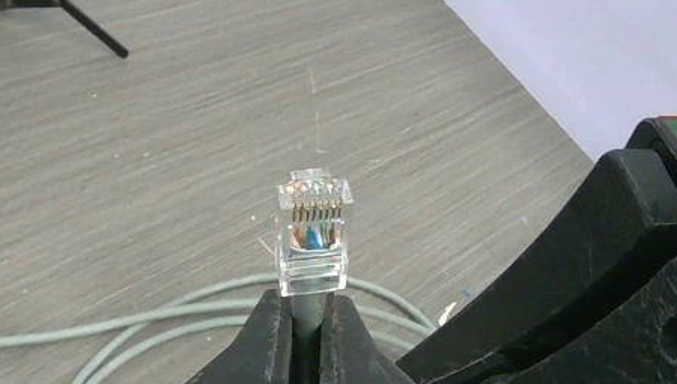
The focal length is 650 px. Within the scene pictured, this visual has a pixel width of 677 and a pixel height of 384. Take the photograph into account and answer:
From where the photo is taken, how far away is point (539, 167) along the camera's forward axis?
2.115 feet

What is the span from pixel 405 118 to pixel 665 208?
494mm

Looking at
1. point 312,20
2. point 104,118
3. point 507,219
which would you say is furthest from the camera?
point 312,20

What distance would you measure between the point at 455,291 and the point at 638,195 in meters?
0.40

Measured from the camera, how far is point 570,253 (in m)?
0.14

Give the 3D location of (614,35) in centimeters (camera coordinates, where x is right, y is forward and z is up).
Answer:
(27.1, 66.0, 15.3)

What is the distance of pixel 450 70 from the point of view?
0.68 metres

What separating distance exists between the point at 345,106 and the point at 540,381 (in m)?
0.47

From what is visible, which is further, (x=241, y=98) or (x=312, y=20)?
(x=312, y=20)

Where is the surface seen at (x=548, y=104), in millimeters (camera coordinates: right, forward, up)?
(229, 728, 95)

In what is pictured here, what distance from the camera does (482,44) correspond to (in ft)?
2.39

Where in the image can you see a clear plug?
(312, 234)

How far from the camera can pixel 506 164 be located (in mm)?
627

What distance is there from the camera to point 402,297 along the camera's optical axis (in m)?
0.49

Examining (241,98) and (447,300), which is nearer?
(447,300)

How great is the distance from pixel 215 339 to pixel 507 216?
29.7cm

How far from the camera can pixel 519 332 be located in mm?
140

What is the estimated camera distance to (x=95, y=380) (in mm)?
367
